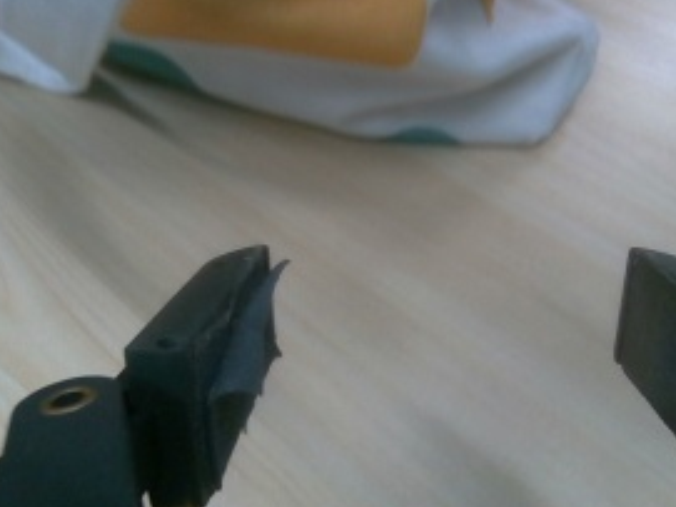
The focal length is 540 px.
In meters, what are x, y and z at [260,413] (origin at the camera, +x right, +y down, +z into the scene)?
(-0.020, 0.043, 0.150)

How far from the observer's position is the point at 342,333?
0.162 meters

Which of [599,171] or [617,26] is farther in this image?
[617,26]

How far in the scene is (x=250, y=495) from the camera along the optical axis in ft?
0.451

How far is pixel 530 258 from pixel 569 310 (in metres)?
0.022

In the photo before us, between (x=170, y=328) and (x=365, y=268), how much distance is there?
10.6 cm

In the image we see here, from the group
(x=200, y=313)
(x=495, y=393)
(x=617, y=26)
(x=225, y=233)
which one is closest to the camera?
(x=200, y=313)

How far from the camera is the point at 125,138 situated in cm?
21.7

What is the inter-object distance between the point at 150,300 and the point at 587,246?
0.462 feet

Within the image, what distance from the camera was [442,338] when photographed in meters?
0.158

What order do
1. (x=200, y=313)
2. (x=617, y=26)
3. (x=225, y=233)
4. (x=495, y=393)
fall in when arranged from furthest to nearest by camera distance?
(x=617, y=26), (x=225, y=233), (x=495, y=393), (x=200, y=313)

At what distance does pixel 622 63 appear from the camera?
227 millimetres

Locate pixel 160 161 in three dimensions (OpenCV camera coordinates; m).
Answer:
(-0.065, -0.034, 0.209)

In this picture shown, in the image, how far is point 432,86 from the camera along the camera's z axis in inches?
6.73

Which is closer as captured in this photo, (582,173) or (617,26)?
(582,173)

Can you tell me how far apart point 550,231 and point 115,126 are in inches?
6.69

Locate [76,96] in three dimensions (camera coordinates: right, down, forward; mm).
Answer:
(-107, -65, 234)

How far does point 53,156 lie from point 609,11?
25.6 cm

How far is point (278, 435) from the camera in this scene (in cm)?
14.6

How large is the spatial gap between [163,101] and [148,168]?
3.8 cm

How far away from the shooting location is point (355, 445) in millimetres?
142

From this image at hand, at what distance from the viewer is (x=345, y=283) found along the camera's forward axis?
0.172 m
